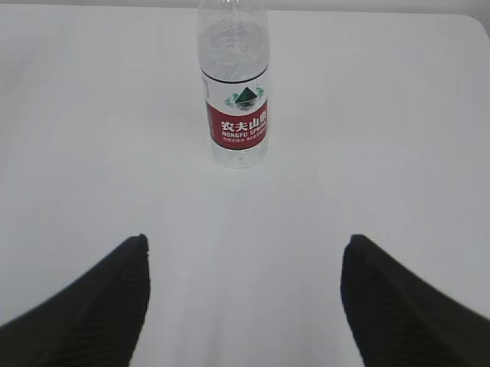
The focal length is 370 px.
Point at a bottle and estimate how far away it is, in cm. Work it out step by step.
Location: (234, 84)
Opposite edges: (203, 83), (269, 83)
Span in the image = 269 - 203 = 66 px
Real span: about 6.3 cm
Distance = focal length * real span / span in the image = 370 * 6.3 / 66 = 35.3 cm
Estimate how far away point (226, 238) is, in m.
0.385
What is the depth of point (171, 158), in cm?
45.0
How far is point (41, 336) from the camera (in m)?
0.067
